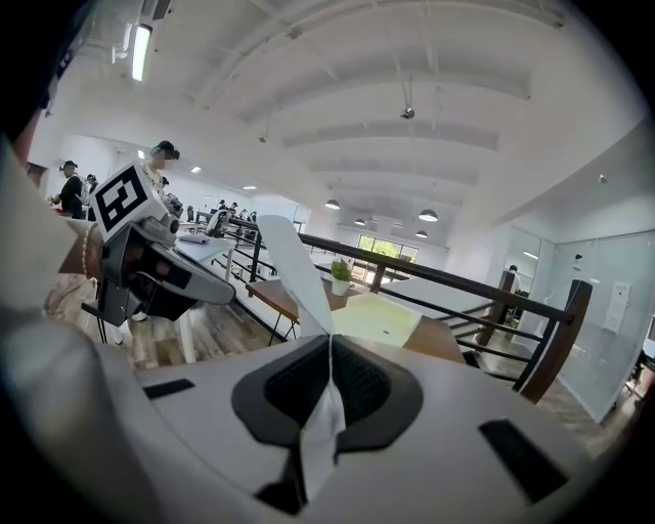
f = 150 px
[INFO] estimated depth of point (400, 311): 0.75 m.
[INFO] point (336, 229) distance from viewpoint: 6.44 m.
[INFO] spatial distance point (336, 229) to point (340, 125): 3.97 m.
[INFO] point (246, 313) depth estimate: 1.66 m.
